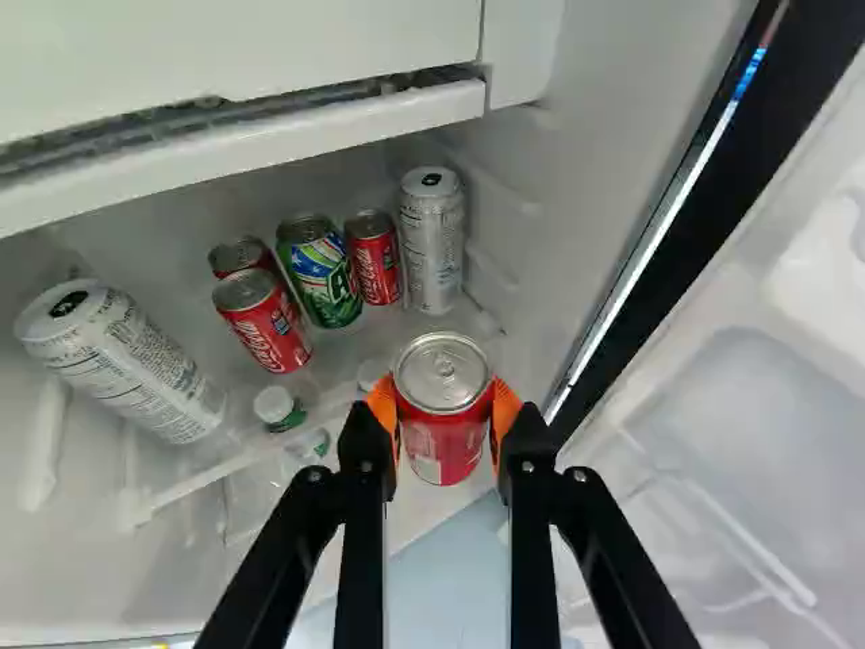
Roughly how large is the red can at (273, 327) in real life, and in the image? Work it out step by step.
Actual span ≈ 11.0 cm
Endpoints: (232, 274), (302, 365)
Span in the image = √((302 − 232)² + (365 − 274)²) = 115 px
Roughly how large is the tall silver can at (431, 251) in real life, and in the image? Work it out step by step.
Actual span ≈ 15.8 cm
Endpoints: (431, 166), (431, 314)
Span in the image = 314 − 166 = 148 px
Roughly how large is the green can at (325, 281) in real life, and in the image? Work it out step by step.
Actual span ≈ 12.2 cm
Endpoints: (298, 217), (344, 325)
Span in the image = √((344 − 298)² + (325 − 217)²) = 117 px
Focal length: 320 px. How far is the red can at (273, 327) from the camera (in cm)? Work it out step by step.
Distance = focal length × actual span / span in the image = 320 × 11.0 / 115 = 30.6 cm
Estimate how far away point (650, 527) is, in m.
0.202
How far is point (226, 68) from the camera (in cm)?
12.2
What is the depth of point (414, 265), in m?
0.349
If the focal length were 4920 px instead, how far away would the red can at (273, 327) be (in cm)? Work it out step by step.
Distance = focal length × actual span / span in the image = 4920 × 11.0 / 115 = 470.6 cm
